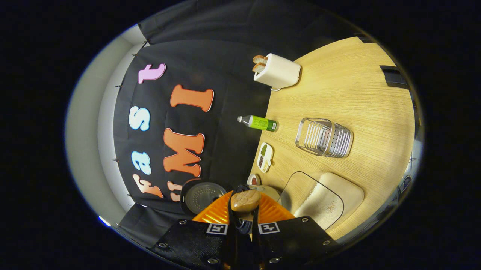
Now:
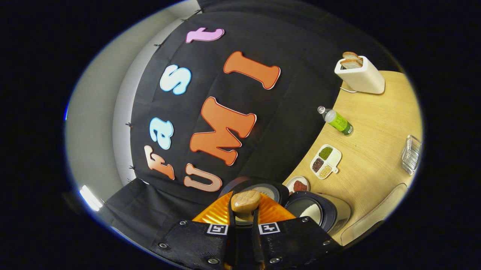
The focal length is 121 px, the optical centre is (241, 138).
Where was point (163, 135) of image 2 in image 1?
[143, 164]
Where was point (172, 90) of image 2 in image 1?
[139, 128]
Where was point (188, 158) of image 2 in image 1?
[166, 178]
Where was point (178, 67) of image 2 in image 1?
[138, 108]
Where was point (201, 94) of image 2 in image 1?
[160, 127]
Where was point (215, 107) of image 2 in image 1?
[173, 135]
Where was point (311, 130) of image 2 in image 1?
[251, 133]
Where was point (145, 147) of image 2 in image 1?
[133, 175]
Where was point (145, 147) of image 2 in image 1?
[134, 176]
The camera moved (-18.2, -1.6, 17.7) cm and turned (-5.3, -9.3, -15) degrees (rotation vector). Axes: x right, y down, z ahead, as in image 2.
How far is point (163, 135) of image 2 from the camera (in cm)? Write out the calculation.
Match in image 1: (143, 164)
Lens distortion: too large to triangulate
Estimated depth ≈ 72.7 cm
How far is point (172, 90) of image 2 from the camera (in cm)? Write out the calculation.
Match in image 1: (139, 128)
Lens distortion: too large to triangulate
Estimated depth ≈ 60.2 cm
